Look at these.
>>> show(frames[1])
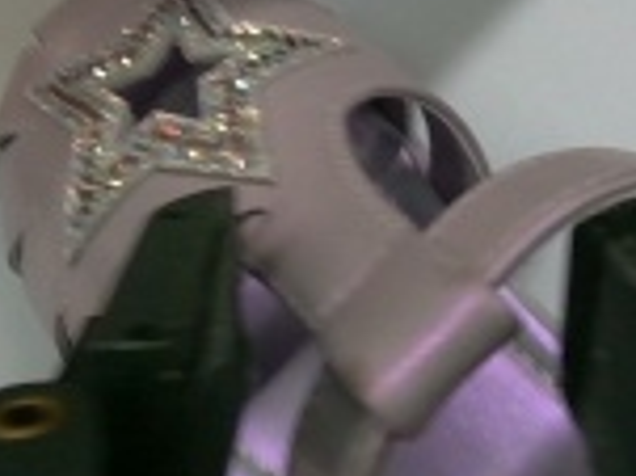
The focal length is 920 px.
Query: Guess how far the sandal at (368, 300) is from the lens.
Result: I'd say 0.083 metres.
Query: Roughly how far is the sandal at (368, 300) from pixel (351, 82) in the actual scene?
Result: It comes to 0.037 metres.
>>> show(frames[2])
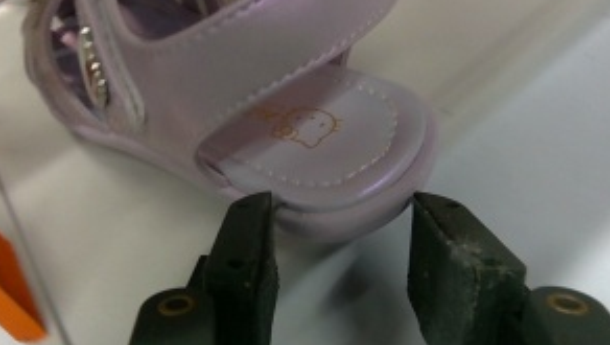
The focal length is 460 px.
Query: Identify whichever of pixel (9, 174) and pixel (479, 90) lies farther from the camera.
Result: My answer is pixel (9, 174).
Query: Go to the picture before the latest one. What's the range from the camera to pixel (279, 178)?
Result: I'd estimate 0.097 metres.
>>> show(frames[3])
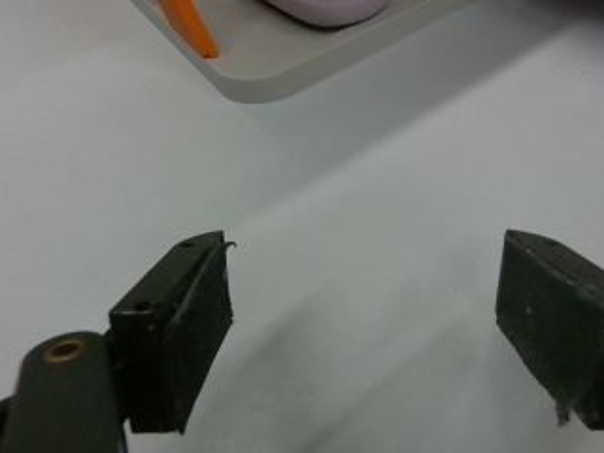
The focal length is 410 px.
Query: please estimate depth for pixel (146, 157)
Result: Roughly 0.171 metres.
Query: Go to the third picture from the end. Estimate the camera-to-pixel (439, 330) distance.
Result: The depth is 0.078 metres.
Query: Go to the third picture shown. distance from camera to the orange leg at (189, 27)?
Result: I'd estimate 0.181 metres.
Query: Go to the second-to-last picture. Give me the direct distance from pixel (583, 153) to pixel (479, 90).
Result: My estimate is 0.035 metres.
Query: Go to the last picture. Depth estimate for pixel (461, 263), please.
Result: Close to 0.125 metres.
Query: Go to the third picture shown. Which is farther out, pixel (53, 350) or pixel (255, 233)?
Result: That's pixel (255, 233).
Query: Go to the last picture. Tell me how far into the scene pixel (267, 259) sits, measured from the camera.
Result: The camera is 0.136 metres from pixel (267, 259).
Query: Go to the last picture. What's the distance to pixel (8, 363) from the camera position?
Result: 0.126 metres.
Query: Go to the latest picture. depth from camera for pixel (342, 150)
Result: I'd estimate 0.160 metres.
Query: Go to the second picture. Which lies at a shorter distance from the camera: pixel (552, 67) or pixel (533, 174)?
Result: Going with pixel (533, 174).
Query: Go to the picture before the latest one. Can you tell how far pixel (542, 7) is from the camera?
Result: Pixel (542, 7) sits about 0.162 metres away.
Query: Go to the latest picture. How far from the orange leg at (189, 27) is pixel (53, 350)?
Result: Around 0.156 metres.
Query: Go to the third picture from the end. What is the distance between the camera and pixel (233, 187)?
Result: 0.099 metres or so.
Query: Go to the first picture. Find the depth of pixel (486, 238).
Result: Close to 0.084 metres.
